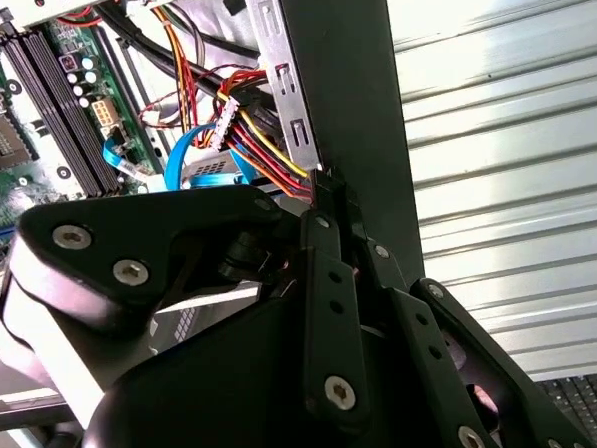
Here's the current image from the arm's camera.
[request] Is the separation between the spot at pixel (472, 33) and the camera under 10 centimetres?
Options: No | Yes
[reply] No
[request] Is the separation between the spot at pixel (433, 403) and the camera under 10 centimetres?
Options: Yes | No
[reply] Yes
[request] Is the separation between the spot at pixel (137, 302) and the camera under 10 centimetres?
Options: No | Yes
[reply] Yes
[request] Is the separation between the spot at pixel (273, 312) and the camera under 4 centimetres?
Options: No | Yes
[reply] No
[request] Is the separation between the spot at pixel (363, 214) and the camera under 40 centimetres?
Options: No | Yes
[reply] Yes
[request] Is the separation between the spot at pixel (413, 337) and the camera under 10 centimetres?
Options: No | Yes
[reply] Yes
